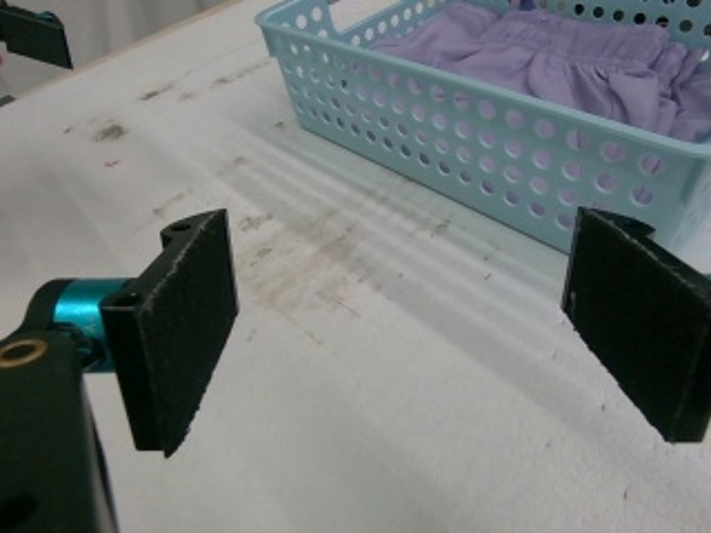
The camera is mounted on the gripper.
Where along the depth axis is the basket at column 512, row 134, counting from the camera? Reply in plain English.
Its depth is about 224 mm.
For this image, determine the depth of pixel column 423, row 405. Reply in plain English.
That's 202 mm.
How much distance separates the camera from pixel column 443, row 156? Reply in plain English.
Around 270 mm.
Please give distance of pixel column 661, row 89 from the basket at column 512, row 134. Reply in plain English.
My estimate is 156 mm.
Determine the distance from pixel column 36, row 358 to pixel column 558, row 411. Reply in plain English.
Just about 182 mm.
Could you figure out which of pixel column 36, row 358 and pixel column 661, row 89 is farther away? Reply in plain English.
Pixel column 661, row 89 is farther.
